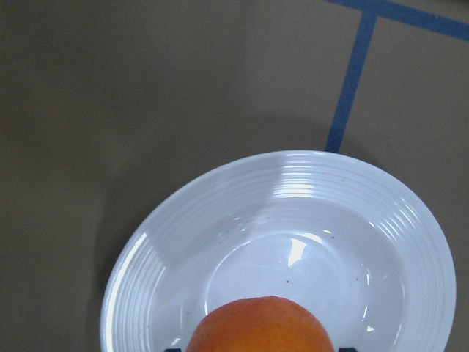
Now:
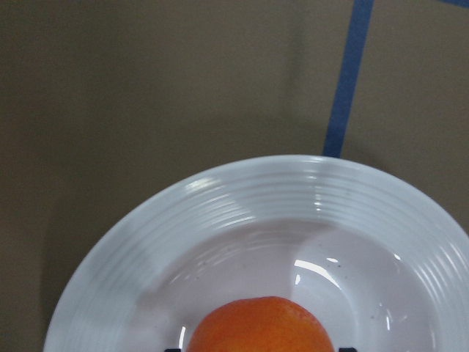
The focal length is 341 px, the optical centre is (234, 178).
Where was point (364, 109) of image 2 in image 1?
[360, 114]
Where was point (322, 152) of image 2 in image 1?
[324, 147]
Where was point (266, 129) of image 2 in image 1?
[282, 127]
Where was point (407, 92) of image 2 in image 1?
[396, 101]
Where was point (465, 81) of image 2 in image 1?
[444, 94]
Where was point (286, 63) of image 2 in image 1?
[301, 75]
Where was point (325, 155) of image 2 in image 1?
[327, 149]
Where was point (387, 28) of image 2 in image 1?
[383, 50]
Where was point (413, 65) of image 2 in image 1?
[402, 80]
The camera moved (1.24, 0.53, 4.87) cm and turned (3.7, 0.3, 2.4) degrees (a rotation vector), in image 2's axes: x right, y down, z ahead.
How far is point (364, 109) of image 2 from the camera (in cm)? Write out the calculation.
Same point in image 1: (360, 114)
Lens distortion: small
With the camera's turn undone = (360, 114) rotated by (-3.7, -0.3, -2.4) degrees = (354, 132)
Shift in y = 132 − 109 = 23 px
Pixels from centre = 132 − 178 = -46 px
Depth = (focal length × move down − pixels from centre × move ahead) ÷ shift = (341 × 0.53 − (-46) × 4.87) ÷ 23 = (180.73 − (-224.02)) ÷ 23 = 404.75 ÷ 23 = 17.6 cm
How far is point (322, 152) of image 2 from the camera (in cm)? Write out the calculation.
Same point in image 1: (324, 147)
Lens distortion: small
With the camera's turn undone = (324, 147) rotated by (-3.7, -0.3, -2.4) degrees = (321, 165)
Shift in y = 165 − 152 = 13 px
Pixels from centre = 165 − 178 = -13 px
Depth = (focal length × move down − pixels from centre × move ahead) ÷ shift = (341 × 0.53 − (-13) × 4.87) ÷ 13 = (180.73 − (-63.31)) ÷ 13 = 244.04 ÷ 13 = 18.8 cm
